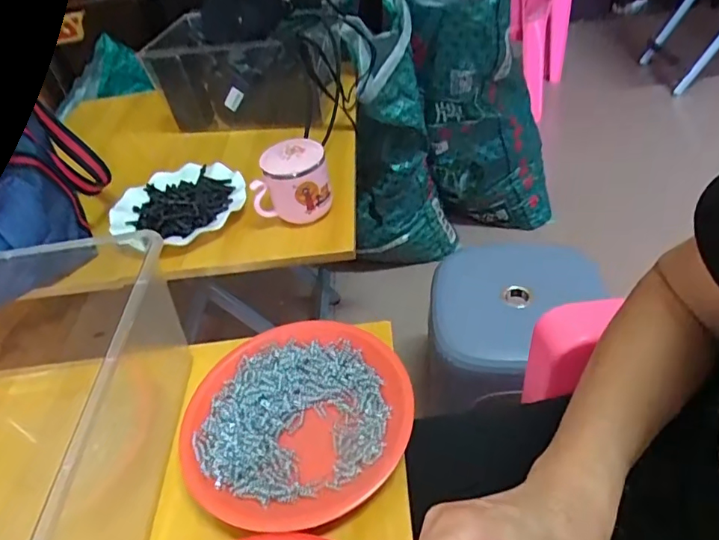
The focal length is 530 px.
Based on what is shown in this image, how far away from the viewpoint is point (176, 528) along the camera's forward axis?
41.0cm

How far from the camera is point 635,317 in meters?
0.36

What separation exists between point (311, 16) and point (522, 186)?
0.73 meters

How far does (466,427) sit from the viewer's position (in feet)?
1.74

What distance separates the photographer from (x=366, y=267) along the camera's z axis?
1.31m

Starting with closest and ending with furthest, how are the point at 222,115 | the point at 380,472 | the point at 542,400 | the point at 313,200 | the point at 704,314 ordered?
the point at 704,314
the point at 380,472
the point at 542,400
the point at 313,200
the point at 222,115

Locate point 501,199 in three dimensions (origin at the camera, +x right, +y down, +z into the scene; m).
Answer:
(0.362, -0.180, 1.345)

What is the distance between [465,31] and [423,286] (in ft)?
2.06

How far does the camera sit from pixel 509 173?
4.305 ft

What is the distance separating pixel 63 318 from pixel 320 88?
0.48 m

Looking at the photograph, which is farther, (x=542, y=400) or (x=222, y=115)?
(x=222, y=115)

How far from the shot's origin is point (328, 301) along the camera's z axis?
128.1 centimetres

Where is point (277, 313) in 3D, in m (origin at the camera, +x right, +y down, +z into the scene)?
(-0.199, 0.105, 1.282)

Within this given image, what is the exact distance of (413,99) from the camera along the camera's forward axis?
1.05 metres

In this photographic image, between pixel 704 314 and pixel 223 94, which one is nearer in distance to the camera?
pixel 704 314

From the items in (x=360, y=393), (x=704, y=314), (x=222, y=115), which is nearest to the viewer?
(x=704, y=314)

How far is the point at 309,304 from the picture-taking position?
1312 millimetres

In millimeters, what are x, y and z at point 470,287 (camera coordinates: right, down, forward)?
(188, 30, 891)

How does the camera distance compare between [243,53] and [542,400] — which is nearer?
[542,400]

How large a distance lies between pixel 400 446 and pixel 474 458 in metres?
0.14

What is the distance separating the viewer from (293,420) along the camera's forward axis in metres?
0.46

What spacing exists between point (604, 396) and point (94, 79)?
137.7 cm

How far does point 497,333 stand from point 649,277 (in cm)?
53.1
